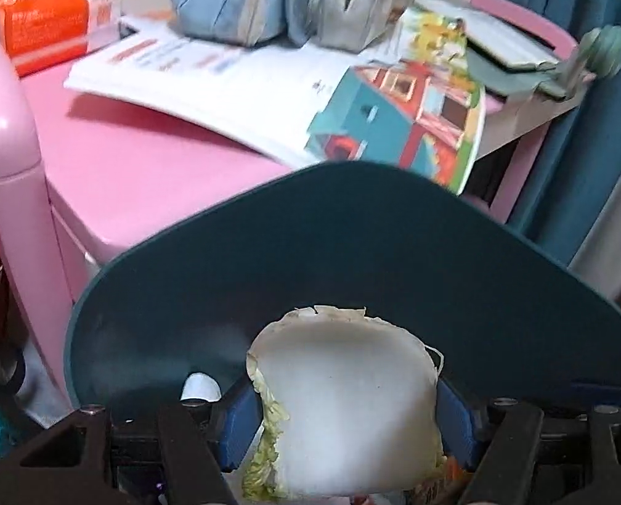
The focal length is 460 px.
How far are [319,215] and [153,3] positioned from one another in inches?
15.77

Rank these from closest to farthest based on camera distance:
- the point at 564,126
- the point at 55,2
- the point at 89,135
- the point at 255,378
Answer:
the point at 255,378 < the point at 89,135 < the point at 55,2 < the point at 564,126

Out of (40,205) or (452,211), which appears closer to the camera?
(40,205)

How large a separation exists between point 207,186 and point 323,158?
0.236ft

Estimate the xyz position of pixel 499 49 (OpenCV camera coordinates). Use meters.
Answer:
(0.239, -0.265, 0.522)

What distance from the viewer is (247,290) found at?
0.257m

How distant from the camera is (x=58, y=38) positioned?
323 mm

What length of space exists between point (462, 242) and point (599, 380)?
0.377 ft

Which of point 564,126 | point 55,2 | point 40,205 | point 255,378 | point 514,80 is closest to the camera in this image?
point 255,378

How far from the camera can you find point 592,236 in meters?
1.078

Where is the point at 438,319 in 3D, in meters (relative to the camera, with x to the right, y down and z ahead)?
(0.085, 0.045, 0.299)

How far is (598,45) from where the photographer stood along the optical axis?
17.52 inches

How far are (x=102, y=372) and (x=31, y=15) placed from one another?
308mm

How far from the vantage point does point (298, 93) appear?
28.1 centimetres

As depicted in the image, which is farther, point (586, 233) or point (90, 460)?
point (586, 233)

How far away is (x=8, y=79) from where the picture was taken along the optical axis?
0.192 meters

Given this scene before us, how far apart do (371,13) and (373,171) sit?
0.161 m

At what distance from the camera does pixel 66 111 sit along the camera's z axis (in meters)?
0.273

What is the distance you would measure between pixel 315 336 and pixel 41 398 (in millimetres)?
573

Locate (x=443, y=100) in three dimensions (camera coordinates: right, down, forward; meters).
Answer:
(0.098, -0.115, 0.324)

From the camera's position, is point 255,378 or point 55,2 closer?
point 255,378

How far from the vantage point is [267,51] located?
1.053ft

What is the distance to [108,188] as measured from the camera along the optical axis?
0.215 m
